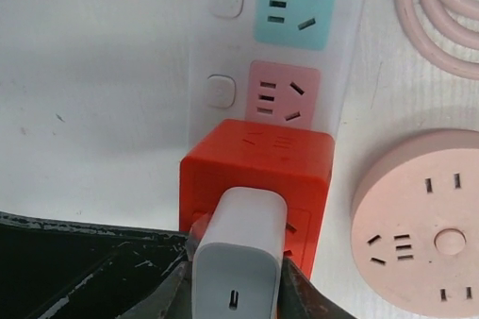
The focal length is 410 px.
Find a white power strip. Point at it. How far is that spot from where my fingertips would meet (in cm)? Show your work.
Where the fingertips would meet: at (240, 265), depth ≈ 14.9 cm
White power strip: at (273, 36), depth ≈ 18.7 cm
Forward = object depth - fingertip depth = 18.7 - 14.9 = 3.8 cm
Right of the fingertips ≈ 1.5 cm
Down from the fingertips ≈ -10.1 cm
Straight-line distance = √(forward² + right² + down²) = √(3.8² + 1.5² + (-10.1)²) = 10.9 cm
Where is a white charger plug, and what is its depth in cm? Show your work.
Position in the image: (238, 259)
Edges: (194, 261), (280, 272)
Size in the image = √((280 - 194)² + (272 - 261)²) = 87 px
Real size ≈ 2.7 cm
Depth = focal length × real size / size in the image = 410 × 2.7 / 87 = 12.7 cm
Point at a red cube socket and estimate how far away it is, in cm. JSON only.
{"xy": [273, 159], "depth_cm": 16.3}
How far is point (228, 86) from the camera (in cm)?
20.2
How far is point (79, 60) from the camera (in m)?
0.250
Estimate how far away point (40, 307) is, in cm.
13.4
